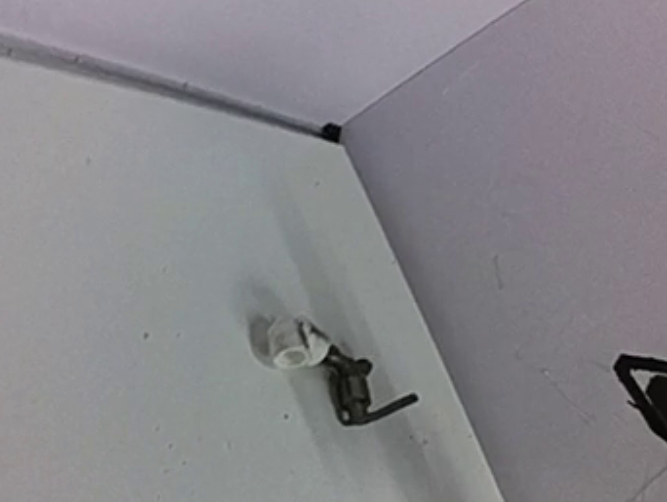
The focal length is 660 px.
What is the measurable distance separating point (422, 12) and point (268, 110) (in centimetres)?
23.4

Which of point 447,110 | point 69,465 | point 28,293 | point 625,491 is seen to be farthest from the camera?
point 447,110

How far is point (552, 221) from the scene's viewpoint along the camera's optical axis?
812mm

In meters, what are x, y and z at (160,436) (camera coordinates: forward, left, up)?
(0.443, 0.122, -0.129)

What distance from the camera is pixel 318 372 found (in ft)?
2.064

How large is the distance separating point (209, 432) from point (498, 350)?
47.6cm

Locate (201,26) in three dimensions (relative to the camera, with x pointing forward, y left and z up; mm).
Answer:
(654, 136, 233)

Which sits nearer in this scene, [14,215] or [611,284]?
[14,215]

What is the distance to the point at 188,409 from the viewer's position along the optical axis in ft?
1.562

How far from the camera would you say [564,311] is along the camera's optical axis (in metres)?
0.797

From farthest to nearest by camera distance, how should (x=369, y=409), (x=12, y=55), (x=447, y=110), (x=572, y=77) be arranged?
1. (x=447, y=110)
2. (x=572, y=77)
3. (x=369, y=409)
4. (x=12, y=55)

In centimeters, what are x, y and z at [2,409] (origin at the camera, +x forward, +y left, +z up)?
(35.8, 20.0, -9.2)

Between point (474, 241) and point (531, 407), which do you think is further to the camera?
point (474, 241)

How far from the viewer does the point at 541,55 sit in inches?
32.50

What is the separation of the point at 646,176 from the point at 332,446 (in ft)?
1.627

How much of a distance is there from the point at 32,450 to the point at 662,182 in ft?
2.365

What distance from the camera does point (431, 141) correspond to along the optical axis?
90.6 centimetres

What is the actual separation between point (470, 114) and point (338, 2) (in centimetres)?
26.3

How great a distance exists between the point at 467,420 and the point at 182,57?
55.6 centimetres

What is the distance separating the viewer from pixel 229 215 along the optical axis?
0.642 meters

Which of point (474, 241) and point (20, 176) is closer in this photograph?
point (20, 176)

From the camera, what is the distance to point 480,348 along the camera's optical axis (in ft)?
2.806

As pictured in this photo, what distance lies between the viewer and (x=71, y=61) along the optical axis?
0.579m
